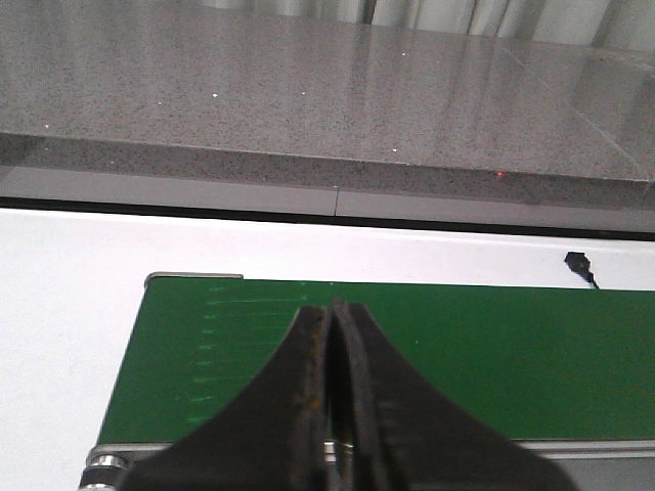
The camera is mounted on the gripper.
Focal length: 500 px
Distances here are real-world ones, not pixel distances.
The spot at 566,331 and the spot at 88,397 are 38.9 cm apart.
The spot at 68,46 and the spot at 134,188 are 34.3 cm apart.
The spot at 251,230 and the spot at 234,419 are 53.8 cm apart.
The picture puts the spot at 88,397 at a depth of 40.0 cm.
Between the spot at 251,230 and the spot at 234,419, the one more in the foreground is the spot at 234,419.
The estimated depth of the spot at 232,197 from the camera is 60.6 cm.
